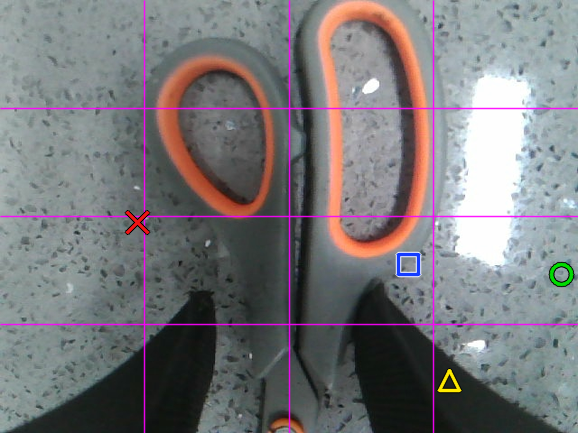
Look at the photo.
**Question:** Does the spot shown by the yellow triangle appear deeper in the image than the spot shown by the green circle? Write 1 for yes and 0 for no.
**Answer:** 0

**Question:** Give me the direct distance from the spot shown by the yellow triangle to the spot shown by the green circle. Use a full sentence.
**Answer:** The distance from the spot shown by the yellow triangle to the spot shown by the green circle is 0.059 m.

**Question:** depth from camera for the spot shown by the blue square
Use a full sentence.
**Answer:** The spot shown by the blue square is at a depth of 0.120 m.

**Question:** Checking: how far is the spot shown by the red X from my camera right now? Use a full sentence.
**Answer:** The distance between the lens and the spot shown by the red X is 0.129 m.

